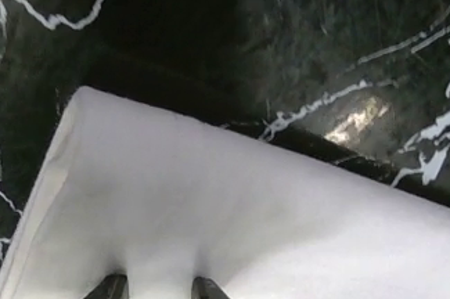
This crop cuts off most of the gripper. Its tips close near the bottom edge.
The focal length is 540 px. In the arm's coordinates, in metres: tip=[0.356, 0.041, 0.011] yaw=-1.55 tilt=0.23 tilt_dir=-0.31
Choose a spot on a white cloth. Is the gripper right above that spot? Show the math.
White cloth: at (380, 283)
Spot straight below the gripper: (154, 276)
Gap right in the image ≈ 0.067 m
Gap up in the image ≈ -0.006 m
Image right, in the arm's axes = (cos(yaw), sin(yaw)) = (cos(-1.55), sin(-1.55)) = (0.021, -1.000)
Image up, in the arm's axes = (-sin(yaw), cos(yaw)) = (1.000, 0.021)
Move = gap right × image right + gap up × image up = 0.067 × (0.021, -1.000) + (-0.006) × (1.000, 0.021) = (-0.005, -0.067) m
New position = tip + move = (0.356, 0.041) + (-0.005, -0.067) = (0.351, -0.026) m
Length of the move = √((-0.005)² + (-0.067)²) = 0.067 m
Lined up (within 0.02 m)? 0.067 ≥ 0.02, so no
